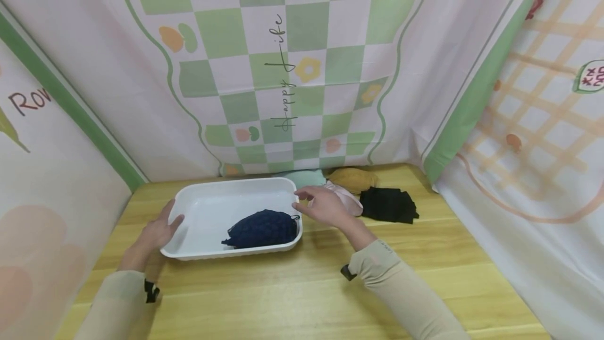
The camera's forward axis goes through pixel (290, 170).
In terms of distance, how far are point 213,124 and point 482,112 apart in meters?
0.670

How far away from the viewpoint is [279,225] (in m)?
0.547

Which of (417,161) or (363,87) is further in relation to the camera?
(417,161)

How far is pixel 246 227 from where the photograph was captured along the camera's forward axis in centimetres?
54.7

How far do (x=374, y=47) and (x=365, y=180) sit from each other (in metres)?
0.407

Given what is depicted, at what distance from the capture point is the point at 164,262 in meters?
0.577

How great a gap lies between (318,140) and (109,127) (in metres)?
0.575

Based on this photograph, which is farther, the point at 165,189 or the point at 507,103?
the point at 165,189

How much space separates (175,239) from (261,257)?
0.239m

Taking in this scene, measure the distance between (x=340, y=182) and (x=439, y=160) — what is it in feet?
0.954

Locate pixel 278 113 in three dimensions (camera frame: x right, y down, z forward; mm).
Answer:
(-32, -166, 596)

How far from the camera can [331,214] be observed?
1.520ft

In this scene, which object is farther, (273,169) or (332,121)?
(273,169)

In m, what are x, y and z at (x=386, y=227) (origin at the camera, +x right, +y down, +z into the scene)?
(0.270, 0.180, 0.637)

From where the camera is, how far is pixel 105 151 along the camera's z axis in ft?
2.179

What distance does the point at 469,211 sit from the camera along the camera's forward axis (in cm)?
62.9

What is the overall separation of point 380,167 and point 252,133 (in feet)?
1.598

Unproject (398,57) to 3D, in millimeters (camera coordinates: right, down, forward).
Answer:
(250, -290, 524)

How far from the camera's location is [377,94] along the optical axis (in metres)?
0.586

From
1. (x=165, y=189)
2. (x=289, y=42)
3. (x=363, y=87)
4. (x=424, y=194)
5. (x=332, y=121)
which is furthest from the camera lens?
(x=165, y=189)

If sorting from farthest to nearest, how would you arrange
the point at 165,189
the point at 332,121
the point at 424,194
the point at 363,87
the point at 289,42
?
the point at 165,189 → the point at 424,194 → the point at 332,121 → the point at 363,87 → the point at 289,42

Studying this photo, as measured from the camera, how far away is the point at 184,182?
0.845 m

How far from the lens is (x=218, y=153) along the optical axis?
27.69 inches
